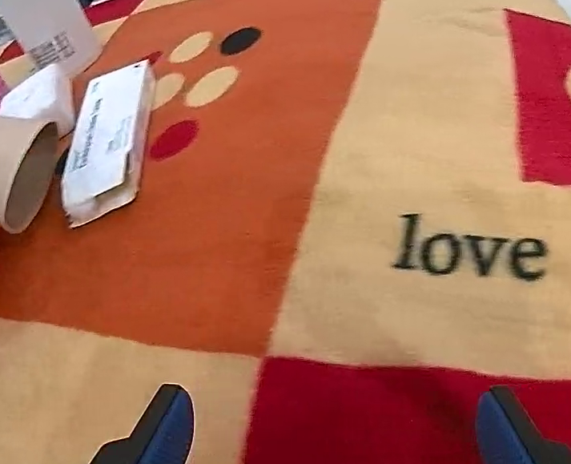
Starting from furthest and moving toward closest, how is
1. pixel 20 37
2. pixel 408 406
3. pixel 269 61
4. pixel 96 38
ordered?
pixel 96 38
pixel 20 37
pixel 269 61
pixel 408 406

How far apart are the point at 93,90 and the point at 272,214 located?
17.1cm

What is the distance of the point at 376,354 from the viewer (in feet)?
0.49

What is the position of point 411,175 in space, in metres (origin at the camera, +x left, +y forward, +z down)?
(-0.050, 0.193, -0.023)

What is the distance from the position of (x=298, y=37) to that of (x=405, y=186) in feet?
0.51

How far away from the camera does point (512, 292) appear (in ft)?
0.49

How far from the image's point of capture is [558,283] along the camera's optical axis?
145 millimetres

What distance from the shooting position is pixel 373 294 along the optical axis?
0.540ft

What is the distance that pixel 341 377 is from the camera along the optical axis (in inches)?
5.87

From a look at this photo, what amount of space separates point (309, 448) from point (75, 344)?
0.11 metres

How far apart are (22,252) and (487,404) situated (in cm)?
24.3

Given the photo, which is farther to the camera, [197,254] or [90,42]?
[90,42]

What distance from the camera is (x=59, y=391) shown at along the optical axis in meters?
0.18

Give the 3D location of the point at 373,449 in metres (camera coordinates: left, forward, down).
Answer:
(-0.025, 0.131, 0.062)

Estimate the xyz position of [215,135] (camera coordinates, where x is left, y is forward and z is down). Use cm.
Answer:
(3.7, 25.0, -5.0)

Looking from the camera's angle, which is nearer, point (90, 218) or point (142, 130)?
point (90, 218)

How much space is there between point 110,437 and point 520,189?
0.18 m

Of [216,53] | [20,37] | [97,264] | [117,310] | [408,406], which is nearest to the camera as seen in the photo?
[408,406]

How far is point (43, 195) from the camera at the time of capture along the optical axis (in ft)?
0.83

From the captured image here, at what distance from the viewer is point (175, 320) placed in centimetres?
18.4

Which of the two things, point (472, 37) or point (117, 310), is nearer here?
point (117, 310)

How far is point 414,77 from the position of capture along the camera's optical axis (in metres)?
0.24

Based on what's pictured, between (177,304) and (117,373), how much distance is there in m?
0.04
